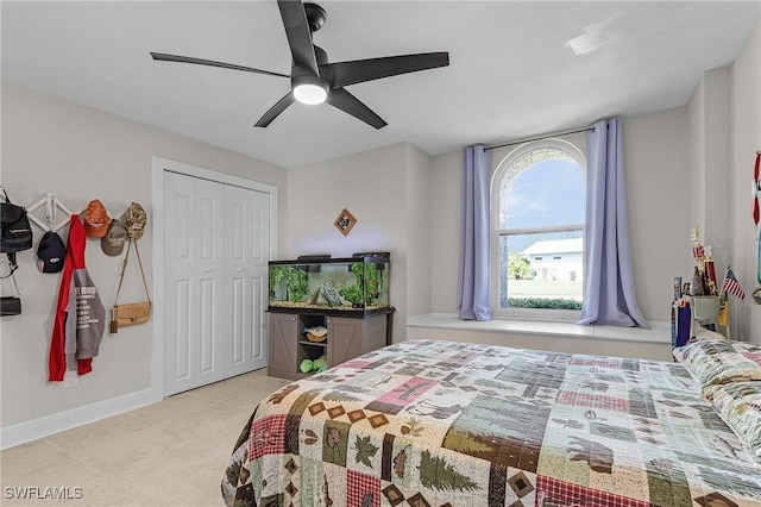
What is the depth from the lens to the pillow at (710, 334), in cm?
203.2
